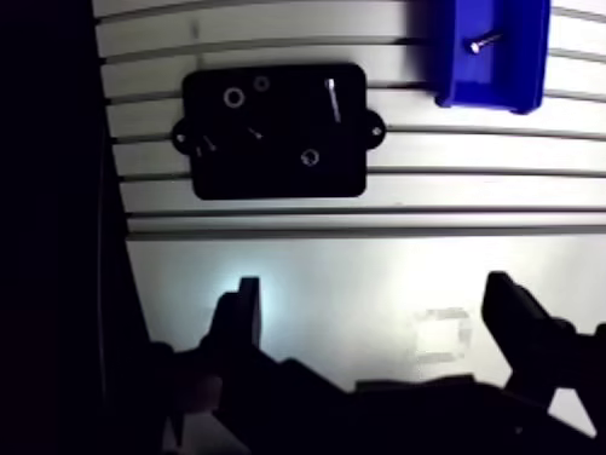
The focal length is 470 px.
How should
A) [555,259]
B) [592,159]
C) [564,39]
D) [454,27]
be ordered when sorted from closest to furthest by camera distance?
[454,27]
[564,39]
[592,159]
[555,259]

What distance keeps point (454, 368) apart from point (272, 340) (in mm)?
273

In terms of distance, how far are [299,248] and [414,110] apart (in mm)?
215

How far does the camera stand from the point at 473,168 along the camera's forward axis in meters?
0.529

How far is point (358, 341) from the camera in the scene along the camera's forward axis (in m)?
0.629

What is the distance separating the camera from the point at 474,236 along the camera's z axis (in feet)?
1.813

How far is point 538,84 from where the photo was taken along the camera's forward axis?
0.410 metres

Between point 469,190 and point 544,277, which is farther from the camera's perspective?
point 544,277

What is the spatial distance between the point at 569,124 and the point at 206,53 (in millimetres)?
438

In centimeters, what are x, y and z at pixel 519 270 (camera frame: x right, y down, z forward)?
(28.9, 5.7, 57.0)

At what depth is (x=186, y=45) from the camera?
478 millimetres

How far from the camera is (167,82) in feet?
1.633

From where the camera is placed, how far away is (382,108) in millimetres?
502

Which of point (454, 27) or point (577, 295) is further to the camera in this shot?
point (577, 295)

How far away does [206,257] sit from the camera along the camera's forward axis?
22.89 inches

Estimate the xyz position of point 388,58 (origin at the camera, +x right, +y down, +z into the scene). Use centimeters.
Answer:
(9.4, -18.4, 47.7)

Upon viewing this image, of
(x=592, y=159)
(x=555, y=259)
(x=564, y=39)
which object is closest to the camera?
(x=564, y=39)

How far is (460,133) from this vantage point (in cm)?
51.1

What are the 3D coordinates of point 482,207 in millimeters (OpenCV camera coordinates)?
(223, -25, 548)

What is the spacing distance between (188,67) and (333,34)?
165mm

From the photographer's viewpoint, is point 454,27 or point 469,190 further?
point 469,190

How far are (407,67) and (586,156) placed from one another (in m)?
0.262

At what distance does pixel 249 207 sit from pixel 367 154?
0.155m
